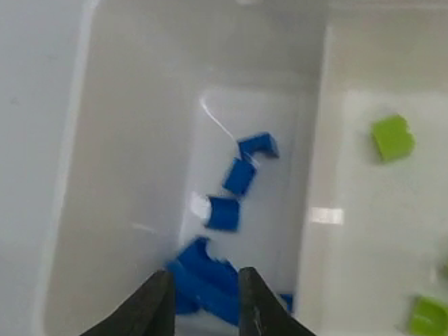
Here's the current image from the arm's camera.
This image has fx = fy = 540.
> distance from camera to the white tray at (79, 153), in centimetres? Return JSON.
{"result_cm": 19.8}
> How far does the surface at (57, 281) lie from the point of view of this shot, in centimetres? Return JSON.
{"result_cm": 18.9}
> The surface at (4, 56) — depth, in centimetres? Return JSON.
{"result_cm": 33.2}
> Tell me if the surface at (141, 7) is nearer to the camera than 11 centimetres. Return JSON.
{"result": false}
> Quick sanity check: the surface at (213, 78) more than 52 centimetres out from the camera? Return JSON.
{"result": false}
